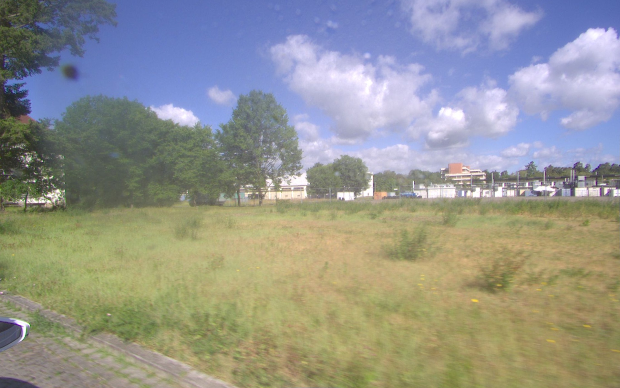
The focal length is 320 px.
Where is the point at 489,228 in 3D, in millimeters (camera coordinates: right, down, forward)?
(7075, 1088, 12520)

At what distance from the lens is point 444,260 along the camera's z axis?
6881mm

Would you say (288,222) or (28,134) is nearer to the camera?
(288,222)

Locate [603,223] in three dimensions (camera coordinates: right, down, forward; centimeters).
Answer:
(1253, 96, 1356)

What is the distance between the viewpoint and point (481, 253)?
7.64 m

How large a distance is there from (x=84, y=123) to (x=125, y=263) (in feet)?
173

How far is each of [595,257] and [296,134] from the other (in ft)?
88.4

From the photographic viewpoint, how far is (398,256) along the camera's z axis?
7299mm

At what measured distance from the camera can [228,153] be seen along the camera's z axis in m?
33.0

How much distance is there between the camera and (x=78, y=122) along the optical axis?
47349 mm

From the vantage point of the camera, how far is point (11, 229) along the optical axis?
12393mm

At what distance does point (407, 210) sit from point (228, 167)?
58.2ft

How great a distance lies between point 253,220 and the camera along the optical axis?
1780 cm

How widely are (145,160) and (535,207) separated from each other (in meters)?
38.3

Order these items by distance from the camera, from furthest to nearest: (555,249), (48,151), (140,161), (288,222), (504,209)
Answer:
(140,161) > (48,151) > (504,209) > (288,222) > (555,249)

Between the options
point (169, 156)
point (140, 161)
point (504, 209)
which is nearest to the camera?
point (504, 209)

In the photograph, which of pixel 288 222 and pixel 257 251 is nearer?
pixel 257 251

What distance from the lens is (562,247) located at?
8.17m

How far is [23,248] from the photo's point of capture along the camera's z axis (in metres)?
8.70

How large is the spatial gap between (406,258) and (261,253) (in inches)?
143

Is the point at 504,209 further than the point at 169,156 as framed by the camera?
No

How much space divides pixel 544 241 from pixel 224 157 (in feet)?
99.6

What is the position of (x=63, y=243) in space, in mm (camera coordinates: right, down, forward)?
(-7520, 1268, 9661)
